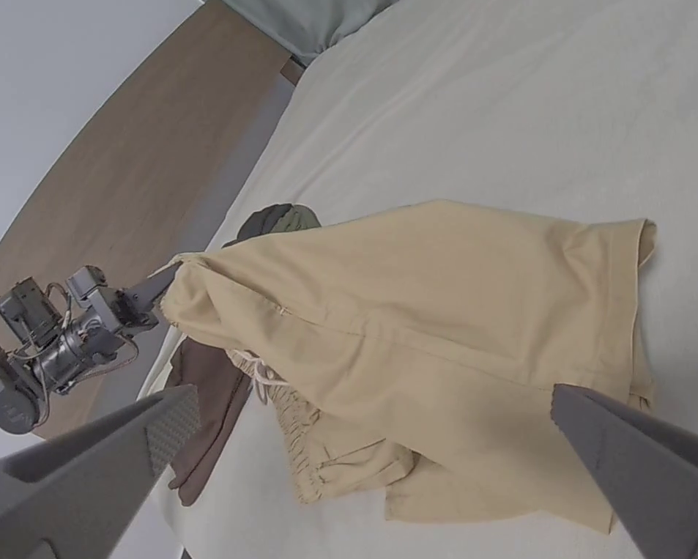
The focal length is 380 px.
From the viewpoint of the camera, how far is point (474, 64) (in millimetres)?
503

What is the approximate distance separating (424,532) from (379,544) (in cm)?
4.7

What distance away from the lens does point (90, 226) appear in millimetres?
893

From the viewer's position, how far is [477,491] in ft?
0.856

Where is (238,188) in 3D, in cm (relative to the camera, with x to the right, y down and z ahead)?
(-35.8, -28.2, 117.5)

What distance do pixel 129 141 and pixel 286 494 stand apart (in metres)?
1.008

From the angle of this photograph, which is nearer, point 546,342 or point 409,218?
point 546,342

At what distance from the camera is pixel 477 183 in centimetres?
39.4

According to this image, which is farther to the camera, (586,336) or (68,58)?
(68,58)

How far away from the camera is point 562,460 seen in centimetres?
19.5

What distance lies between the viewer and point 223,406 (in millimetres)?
551

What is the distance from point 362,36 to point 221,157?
599 mm

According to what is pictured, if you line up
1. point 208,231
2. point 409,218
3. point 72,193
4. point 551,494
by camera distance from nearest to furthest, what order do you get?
point 551,494, point 409,218, point 72,193, point 208,231

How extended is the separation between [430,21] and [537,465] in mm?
869

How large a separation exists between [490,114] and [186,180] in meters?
0.926

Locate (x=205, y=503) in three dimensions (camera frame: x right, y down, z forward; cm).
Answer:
(-20.4, 32.6, 50.6)

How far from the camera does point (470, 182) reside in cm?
40.3

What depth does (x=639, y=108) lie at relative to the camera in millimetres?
267

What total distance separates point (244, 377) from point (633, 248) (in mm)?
507

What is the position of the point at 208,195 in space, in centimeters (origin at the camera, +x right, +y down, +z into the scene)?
(-43.2, -24.2, 110.7)

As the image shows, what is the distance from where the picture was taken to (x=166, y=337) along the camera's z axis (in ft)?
3.091

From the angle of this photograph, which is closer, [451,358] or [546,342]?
[546,342]

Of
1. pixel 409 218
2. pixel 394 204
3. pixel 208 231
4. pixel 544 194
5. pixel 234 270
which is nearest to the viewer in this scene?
pixel 409 218
